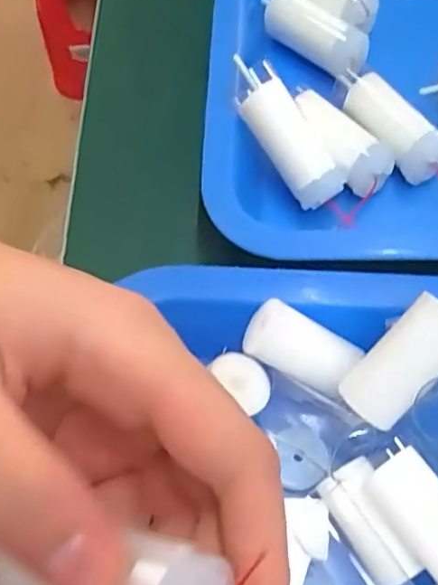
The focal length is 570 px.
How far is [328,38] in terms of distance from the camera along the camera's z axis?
0.902ft

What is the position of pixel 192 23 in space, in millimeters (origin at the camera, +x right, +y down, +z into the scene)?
(-20, -251, 612)

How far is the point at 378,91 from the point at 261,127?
57mm

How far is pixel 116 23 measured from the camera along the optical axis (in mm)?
644

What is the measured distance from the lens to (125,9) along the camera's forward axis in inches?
24.86

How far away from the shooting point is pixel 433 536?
149mm

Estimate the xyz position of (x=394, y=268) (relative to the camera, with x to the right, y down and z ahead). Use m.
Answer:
(0.063, -0.006, 0.202)

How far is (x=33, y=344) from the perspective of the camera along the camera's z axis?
0.12m

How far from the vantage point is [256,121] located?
235 mm

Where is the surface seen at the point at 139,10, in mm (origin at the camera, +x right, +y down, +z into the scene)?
(-73, -266, 627)

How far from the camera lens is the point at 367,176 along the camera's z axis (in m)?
0.24

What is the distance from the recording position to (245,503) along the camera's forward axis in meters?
0.11

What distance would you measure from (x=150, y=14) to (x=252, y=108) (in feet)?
1.46

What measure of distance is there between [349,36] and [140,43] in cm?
42.4

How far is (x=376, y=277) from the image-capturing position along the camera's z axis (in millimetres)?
200
